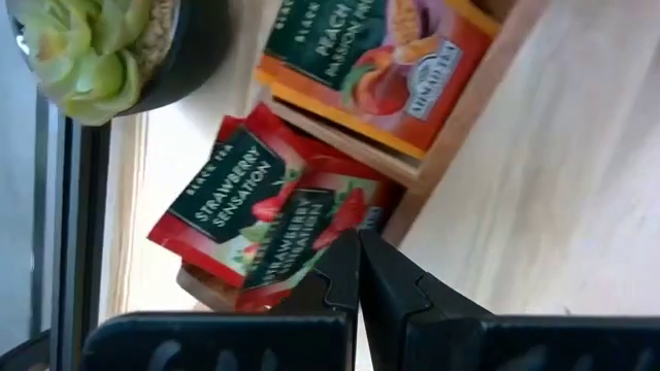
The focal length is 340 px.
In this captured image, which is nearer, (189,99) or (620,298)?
(620,298)

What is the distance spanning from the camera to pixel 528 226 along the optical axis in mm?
156

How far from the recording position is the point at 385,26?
0.12 m

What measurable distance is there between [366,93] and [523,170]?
8.5cm

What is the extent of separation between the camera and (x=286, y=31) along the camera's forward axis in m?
0.12

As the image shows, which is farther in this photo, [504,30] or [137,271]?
[137,271]

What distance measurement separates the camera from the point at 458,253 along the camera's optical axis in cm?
16.7

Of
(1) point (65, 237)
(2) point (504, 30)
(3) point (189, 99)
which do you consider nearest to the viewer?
(2) point (504, 30)

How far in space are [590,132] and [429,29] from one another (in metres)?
0.09

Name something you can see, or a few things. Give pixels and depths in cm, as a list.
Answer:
- peach sachet [376, 57]: 12.0 cm

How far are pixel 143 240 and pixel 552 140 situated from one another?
0.799ft

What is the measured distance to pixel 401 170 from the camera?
0.420ft

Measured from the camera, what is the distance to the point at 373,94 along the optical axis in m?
0.12

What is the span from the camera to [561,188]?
0.15m

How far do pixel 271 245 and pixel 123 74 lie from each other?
0.282ft

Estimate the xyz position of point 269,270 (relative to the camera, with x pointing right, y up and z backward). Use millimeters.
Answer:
(-26, -33, -137)

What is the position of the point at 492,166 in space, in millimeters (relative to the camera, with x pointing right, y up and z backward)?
(75, 11, -156)

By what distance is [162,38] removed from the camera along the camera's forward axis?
12.8cm
